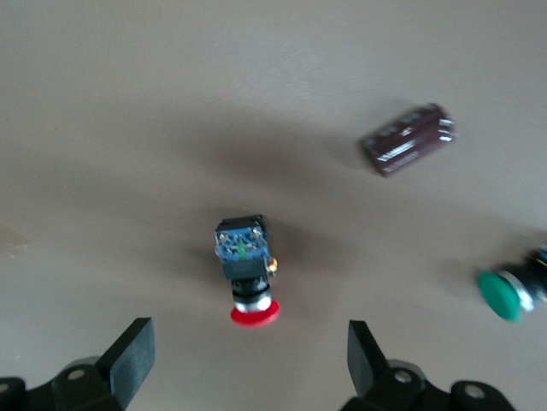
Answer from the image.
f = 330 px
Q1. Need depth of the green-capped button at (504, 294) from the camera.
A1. ~24.2 cm

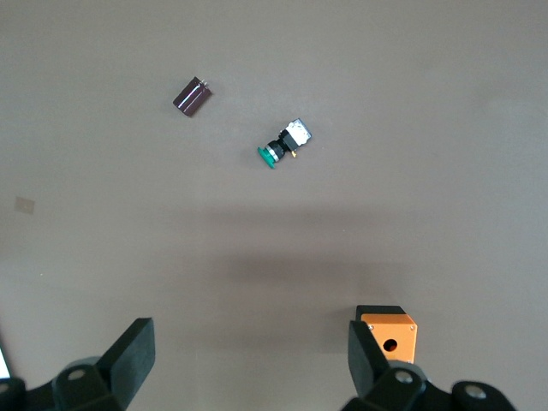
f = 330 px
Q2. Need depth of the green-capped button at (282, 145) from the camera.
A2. ~49.1 cm

